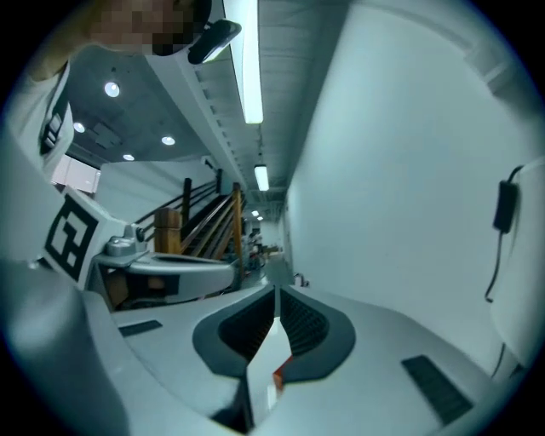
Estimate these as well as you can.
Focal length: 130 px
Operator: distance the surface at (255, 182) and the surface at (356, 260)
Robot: ~3.289 meters.
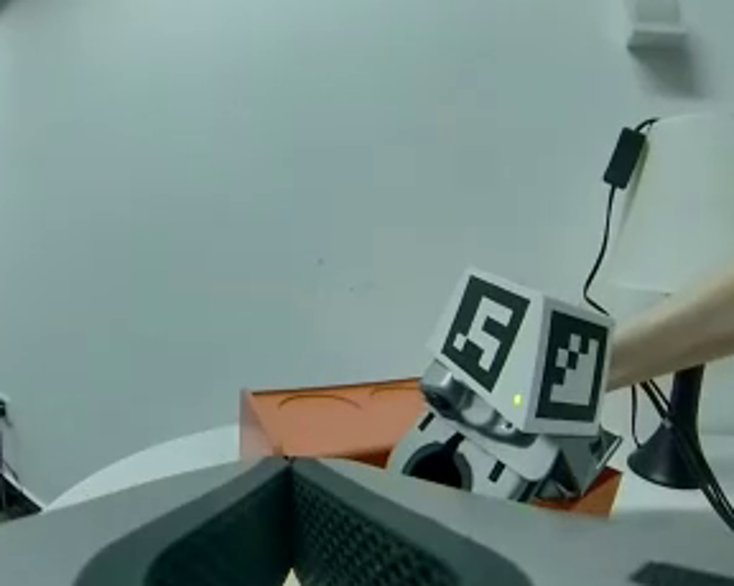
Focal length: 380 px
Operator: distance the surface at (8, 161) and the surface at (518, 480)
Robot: ~1.609 meters.
